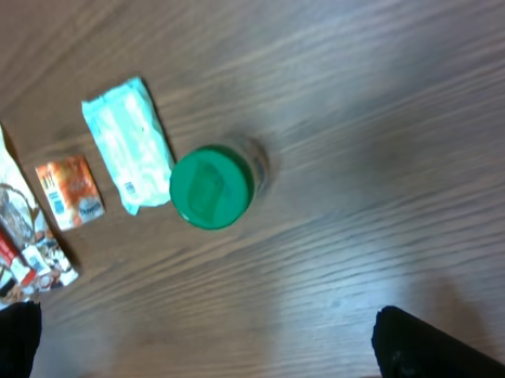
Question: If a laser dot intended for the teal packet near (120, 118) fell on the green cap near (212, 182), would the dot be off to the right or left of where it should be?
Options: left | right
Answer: right

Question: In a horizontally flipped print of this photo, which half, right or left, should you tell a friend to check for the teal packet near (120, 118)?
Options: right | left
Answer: right

